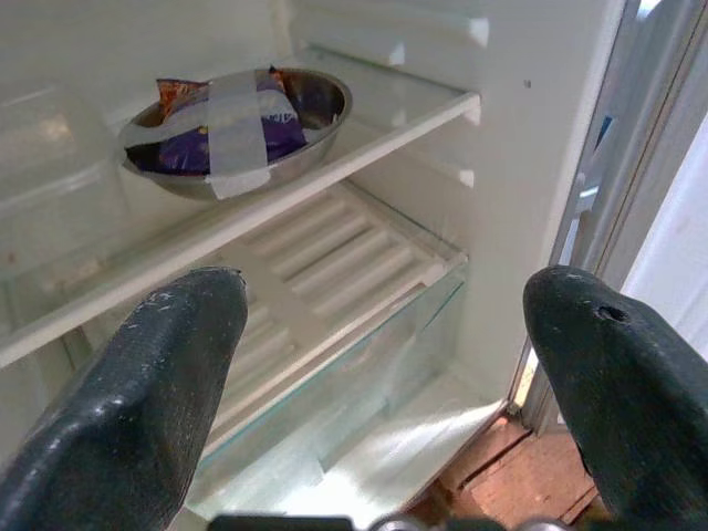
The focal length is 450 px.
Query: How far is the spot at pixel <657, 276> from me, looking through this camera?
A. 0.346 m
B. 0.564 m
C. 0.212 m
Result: A.
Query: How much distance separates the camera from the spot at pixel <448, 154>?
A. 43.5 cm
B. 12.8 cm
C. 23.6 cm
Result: A.
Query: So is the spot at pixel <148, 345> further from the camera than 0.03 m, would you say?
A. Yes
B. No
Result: A.
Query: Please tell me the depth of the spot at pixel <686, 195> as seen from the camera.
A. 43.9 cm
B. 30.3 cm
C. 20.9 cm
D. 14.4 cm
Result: B.
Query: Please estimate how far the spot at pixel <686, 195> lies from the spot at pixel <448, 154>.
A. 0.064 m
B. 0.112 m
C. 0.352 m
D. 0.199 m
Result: D.
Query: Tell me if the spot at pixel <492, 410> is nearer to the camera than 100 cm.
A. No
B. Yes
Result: B.
